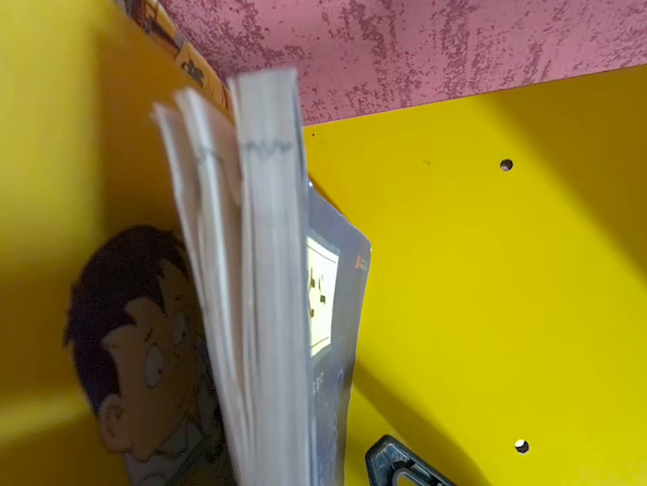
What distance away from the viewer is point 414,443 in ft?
0.717

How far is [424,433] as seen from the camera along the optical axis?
21.8 cm

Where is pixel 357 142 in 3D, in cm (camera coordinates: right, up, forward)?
(1.7, 5.0, 25.5)

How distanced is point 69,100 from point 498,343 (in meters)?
0.203

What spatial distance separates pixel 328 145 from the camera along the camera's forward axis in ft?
0.848

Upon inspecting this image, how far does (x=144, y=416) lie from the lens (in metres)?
0.080

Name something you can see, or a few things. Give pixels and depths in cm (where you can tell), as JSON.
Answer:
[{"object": "navy book", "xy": [331, 292]}, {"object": "yellow book", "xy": [136, 347], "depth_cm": 7.9}]

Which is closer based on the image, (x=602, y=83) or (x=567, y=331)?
(x=567, y=331)

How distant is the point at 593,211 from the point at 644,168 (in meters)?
0.027

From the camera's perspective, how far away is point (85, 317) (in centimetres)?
6.8

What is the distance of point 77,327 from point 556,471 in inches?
8.48

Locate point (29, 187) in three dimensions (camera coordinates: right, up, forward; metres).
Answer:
(-0.041, 0.007, 0.059)

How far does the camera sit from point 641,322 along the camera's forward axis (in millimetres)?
204

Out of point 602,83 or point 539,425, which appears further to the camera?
point 602,83

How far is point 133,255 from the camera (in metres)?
0.080

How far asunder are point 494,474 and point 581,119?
6.38 inches

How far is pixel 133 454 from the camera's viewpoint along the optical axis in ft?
0.251

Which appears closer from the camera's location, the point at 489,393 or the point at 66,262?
the point at 66,262
